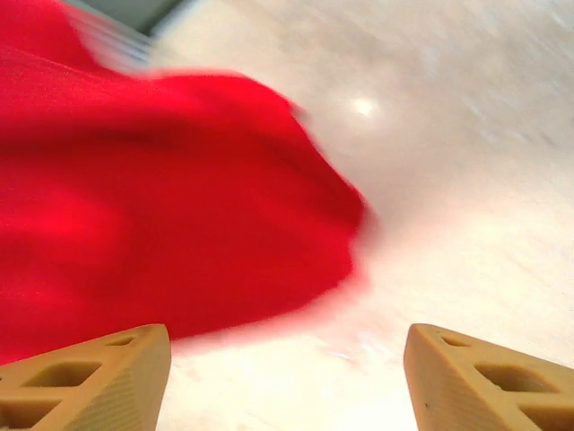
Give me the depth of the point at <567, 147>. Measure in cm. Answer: roughly 19.9 centimetres
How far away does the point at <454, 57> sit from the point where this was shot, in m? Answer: roughly 0.257 metres
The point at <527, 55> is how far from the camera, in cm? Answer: roughly 22.2 centimetres
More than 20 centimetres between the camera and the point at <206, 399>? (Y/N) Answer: Y
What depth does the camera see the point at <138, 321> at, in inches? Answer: roughly 6.3 inches
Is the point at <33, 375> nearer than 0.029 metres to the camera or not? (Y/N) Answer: N
